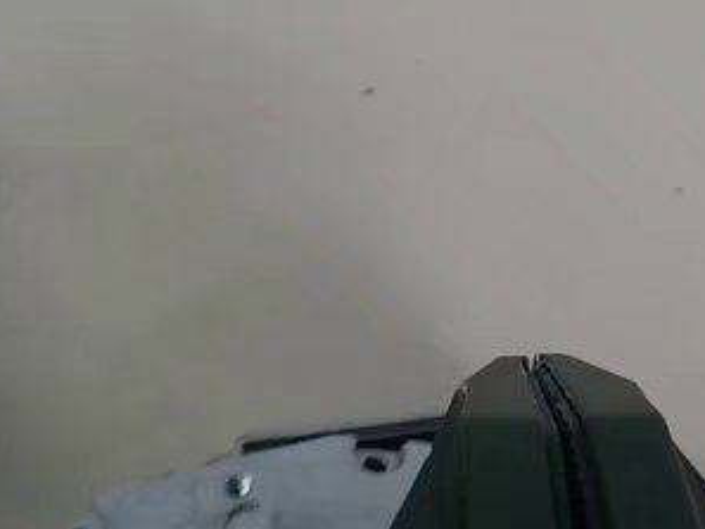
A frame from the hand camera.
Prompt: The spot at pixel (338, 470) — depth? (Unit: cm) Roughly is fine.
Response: Estimated at 10 centimetres.

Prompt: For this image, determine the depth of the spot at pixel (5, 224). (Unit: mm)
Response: Roughly 163 millimetres from the viewpoint.

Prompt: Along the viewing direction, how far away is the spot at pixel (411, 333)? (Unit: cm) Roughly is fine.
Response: It's 14 centimetres away.

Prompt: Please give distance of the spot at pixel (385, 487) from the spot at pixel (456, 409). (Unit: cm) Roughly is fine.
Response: The distance is about 2 centimetres.

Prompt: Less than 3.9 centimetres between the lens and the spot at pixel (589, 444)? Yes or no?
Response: no

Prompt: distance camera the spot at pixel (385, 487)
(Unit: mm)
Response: Maybe 100 millimetres.

